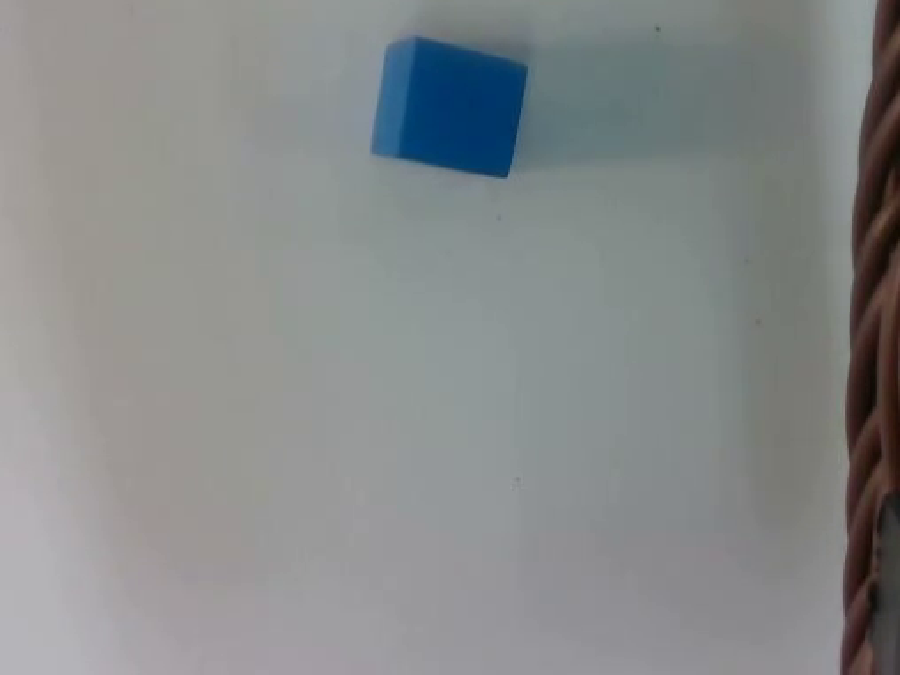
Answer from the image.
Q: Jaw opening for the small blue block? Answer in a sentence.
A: It measures about 0.036 m.
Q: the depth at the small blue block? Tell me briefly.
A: Depth: 0.261 m.
